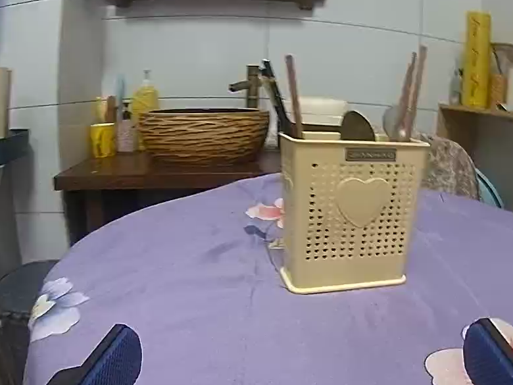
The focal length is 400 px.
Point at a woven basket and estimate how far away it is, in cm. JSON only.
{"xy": [175, 135], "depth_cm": 97.1}
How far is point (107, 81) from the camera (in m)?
1.26
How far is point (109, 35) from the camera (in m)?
1.22
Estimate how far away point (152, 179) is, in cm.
94.2
